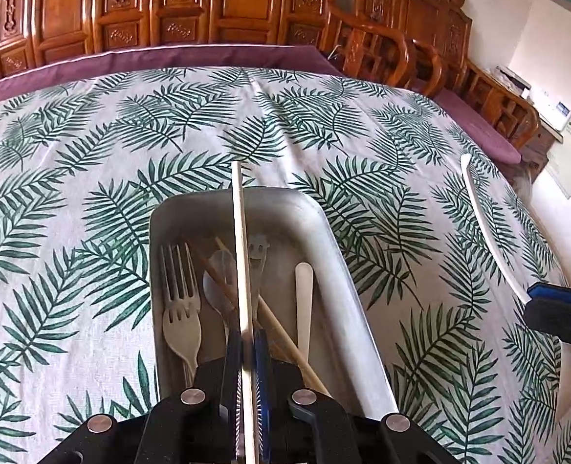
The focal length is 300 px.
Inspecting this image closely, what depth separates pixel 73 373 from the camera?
151 mm

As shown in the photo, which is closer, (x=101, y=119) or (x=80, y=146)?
(x=80, y=146)

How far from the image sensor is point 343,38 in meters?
0.943

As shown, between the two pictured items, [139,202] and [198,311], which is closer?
[198,311]

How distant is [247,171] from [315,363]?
0.669 ft

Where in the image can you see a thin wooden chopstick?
(240, 244)

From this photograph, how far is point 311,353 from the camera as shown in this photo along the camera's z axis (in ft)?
0.661

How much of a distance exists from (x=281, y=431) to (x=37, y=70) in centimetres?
127.8

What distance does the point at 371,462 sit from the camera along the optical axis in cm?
6.2

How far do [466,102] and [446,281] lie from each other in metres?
1.481

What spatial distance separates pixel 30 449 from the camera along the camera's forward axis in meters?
0.104

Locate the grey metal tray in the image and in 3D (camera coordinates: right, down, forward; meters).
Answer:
(339,268), at (0.036, 0.023, 0.197)

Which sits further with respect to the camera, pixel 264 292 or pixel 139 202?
pixel 139 202

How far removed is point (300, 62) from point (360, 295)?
92.4cm

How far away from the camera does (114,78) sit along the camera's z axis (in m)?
0.423

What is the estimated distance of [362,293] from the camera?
249mm

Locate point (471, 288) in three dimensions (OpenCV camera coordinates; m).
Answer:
(0.209, 0.056, 0.286)

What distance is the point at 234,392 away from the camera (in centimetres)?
7.8

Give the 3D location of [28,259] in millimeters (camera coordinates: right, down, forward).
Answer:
(-224, 18, 193)
